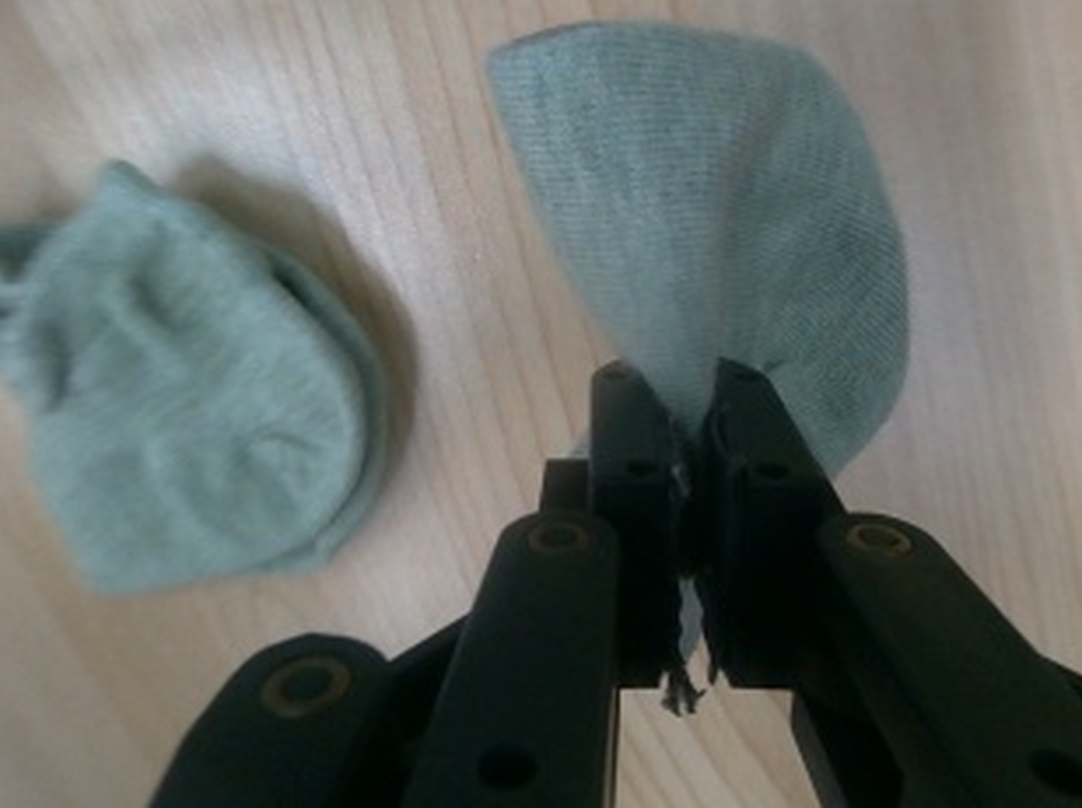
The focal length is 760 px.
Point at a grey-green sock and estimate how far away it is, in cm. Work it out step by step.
Position in the image: (183, 358)
Opposite edges: (77, 212), (292, 569)
Size in the image = √((292 − 77)² + (569 − 212)²) = 417 px
True size ≈ 8.2 cm
Distance from the camera = focal length × true size ÷ size in the image = 760 × 8.2 ÷ 417 = 14.9 cm
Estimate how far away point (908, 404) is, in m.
0.181
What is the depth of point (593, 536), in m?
0.074
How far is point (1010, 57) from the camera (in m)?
0.159
